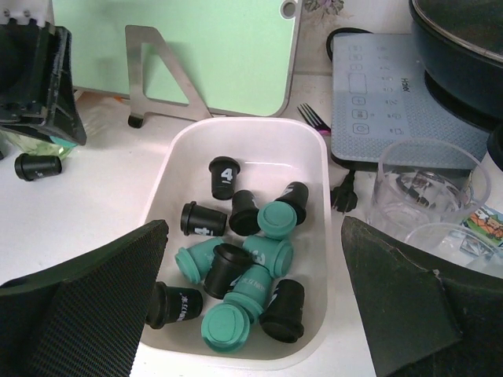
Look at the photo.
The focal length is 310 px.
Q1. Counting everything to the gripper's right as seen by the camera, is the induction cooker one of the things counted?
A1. yes

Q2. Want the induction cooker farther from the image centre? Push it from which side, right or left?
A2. left

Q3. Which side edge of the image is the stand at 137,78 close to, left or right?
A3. left

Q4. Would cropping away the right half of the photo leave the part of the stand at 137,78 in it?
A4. yes

